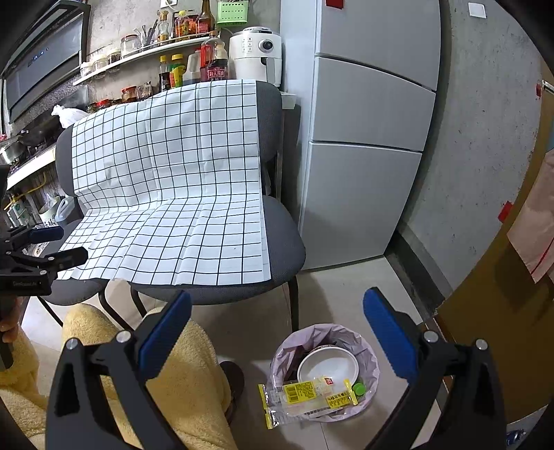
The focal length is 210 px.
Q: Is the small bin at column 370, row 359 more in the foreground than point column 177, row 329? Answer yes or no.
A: No
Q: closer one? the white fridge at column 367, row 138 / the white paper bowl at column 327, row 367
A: white paper bowl
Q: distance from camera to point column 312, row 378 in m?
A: 0.435
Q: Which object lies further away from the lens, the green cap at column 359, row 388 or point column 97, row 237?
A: point column 97, row 237
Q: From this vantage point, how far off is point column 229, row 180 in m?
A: 0.618
